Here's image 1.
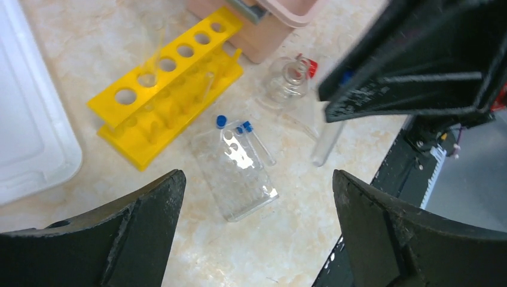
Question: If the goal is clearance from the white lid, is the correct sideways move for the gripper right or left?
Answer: right

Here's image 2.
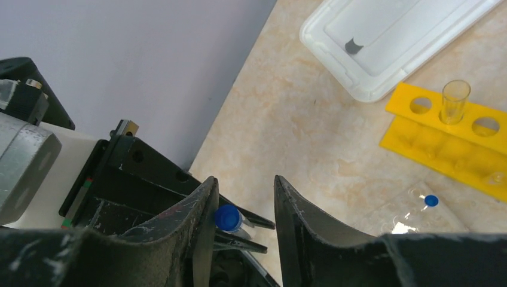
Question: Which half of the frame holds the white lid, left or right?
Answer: right

